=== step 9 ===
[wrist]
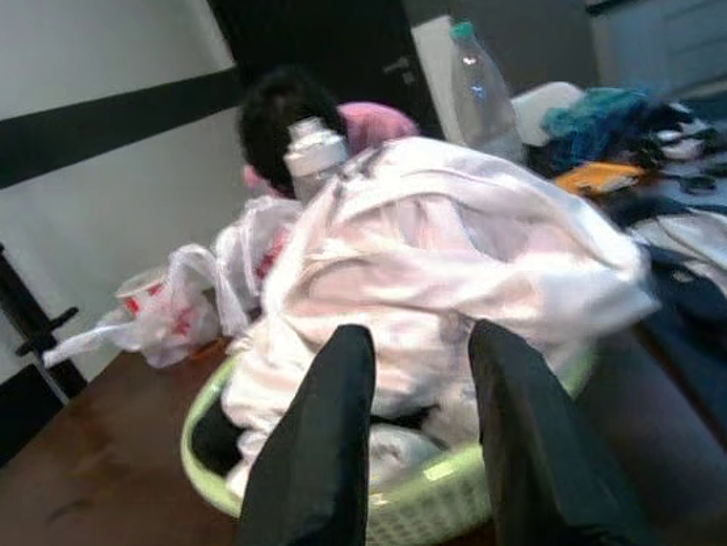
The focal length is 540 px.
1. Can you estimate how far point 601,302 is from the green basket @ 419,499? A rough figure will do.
13 centimetres.
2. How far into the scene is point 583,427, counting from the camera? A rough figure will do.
7 centimetres.
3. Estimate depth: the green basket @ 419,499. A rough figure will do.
25 centimetres.
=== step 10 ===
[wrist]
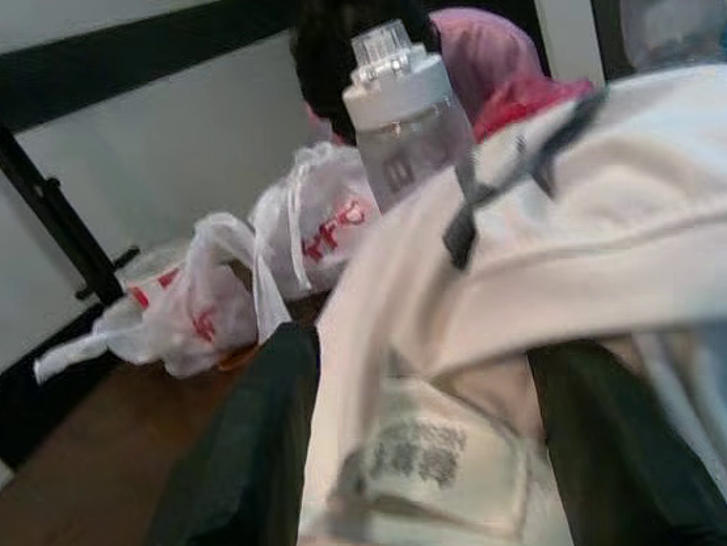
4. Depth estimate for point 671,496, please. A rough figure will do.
6 centimetres.
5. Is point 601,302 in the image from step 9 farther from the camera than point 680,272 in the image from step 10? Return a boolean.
True
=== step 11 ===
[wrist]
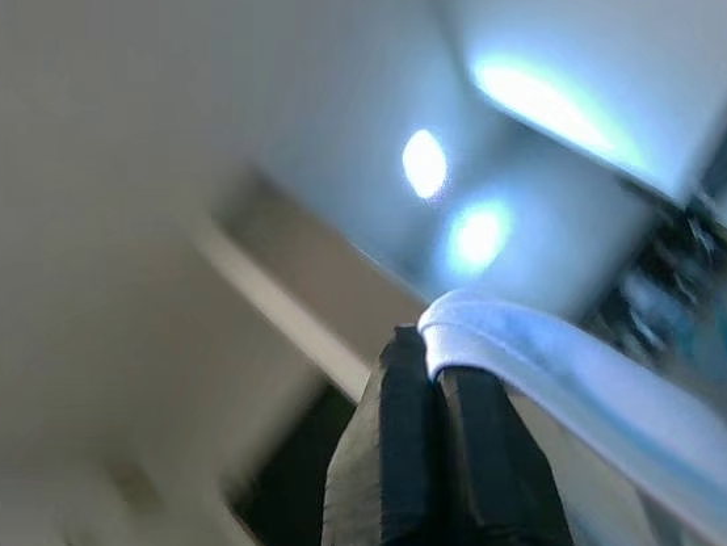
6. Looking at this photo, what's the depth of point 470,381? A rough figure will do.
8 centimetres.
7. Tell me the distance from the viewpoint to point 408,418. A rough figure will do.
7 centimetres.
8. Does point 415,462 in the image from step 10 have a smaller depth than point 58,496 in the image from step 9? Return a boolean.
True
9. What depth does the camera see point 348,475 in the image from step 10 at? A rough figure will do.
11 centimetres.
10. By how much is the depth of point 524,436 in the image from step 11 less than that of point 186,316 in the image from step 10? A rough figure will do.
48 centimetres.
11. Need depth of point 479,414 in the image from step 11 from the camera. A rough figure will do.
7 centimetres.
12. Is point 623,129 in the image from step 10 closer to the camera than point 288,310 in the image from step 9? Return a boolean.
True
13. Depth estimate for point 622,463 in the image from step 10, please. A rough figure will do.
7 centimetres.
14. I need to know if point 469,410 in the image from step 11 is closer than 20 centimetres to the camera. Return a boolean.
True
